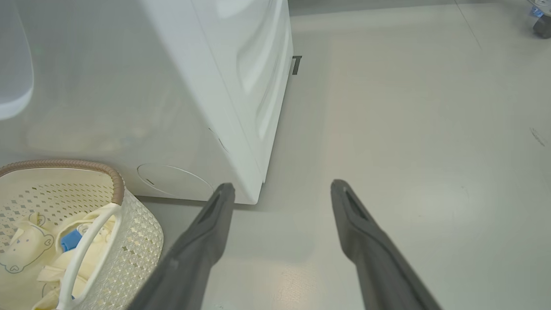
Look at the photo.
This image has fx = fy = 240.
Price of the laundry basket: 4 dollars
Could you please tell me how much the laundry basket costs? The laundry basket costs 4 dollars.
Compute the depth of the basket @ (136,227) in camera coordinates. (Unit: centimetres) Spell it out. thirty-one centimetres
camera to pixel (17,128) distance pls
(Unit: centimetres) Spell it out. thirty centimetres
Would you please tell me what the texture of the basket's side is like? The basket's side is covered in a pattern of many small holes.
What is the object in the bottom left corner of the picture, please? A cream-coloured basket
How far is pixel (334,60) from where the picture was taken? (Unit: centimetres) Spell it out. sixty centimetres
Compared with the white washing machine @ (215,54), is the caster wheel @ (548,24) farther from the camera? yep
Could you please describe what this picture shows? A gripper's two dark fingers reach over a pale, shiny floor, with a white appliance and a basket holding cloth items on the left.
